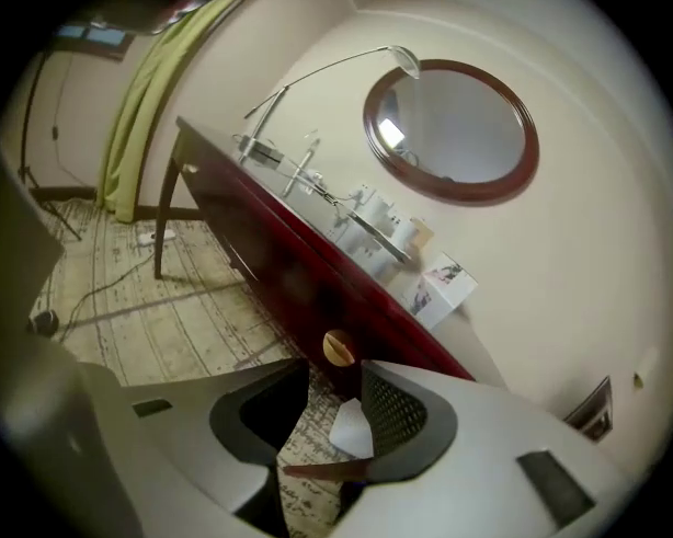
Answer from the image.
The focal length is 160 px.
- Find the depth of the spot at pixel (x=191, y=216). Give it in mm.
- Approx. 1058mm.
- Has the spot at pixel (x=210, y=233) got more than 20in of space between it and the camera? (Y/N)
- Y.
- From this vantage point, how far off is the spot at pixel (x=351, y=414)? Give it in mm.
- Approx. 589mm.
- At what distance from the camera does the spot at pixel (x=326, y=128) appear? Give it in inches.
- Approx. 27.6in.
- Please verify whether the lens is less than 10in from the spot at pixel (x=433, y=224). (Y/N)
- N.
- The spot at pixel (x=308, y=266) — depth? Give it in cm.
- Approx. 14.7cm.
